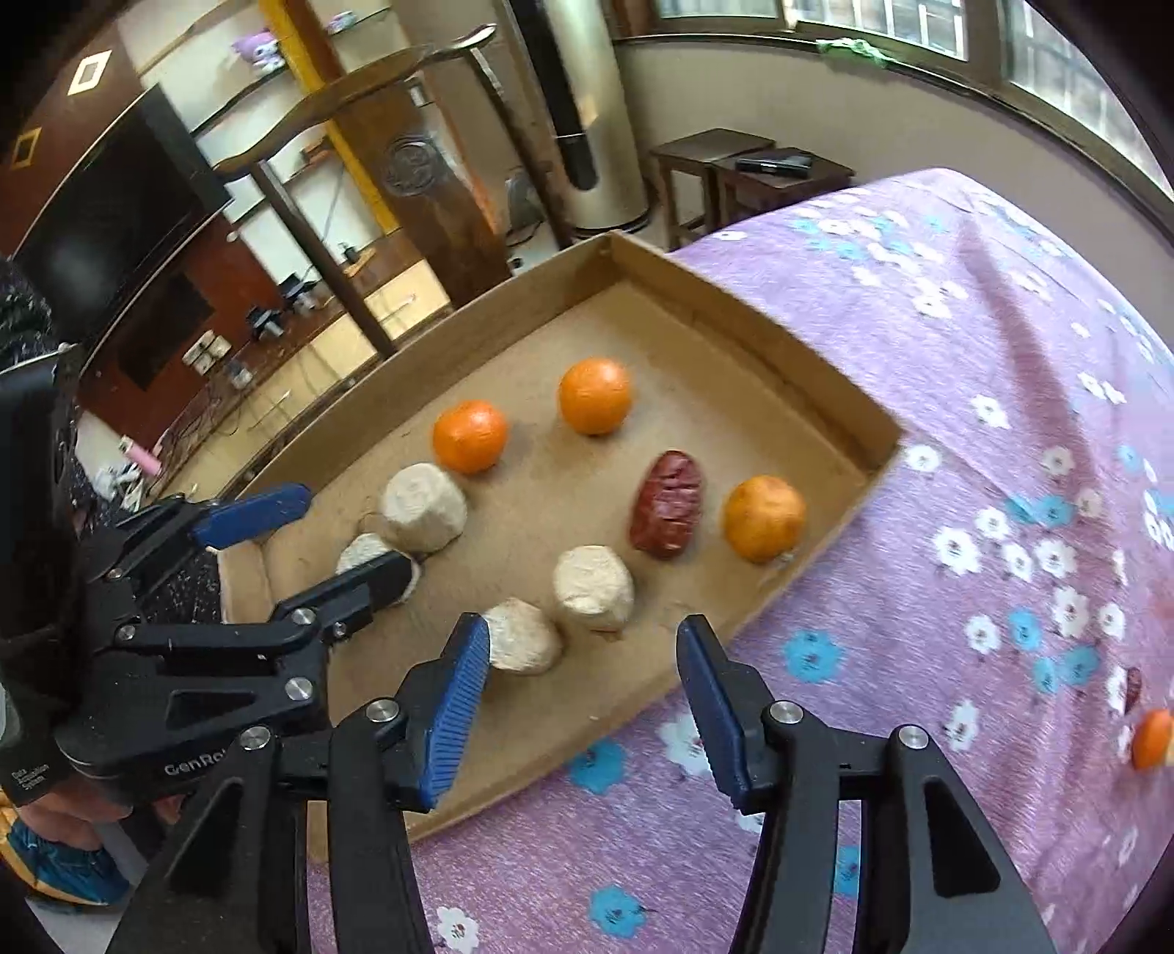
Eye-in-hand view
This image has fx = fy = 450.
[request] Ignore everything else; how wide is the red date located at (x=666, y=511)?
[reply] approx. 1.0 inches
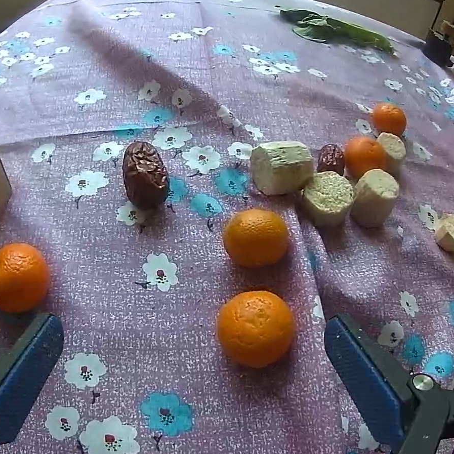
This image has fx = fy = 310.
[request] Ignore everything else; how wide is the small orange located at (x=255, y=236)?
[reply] approx. 1.3 inches
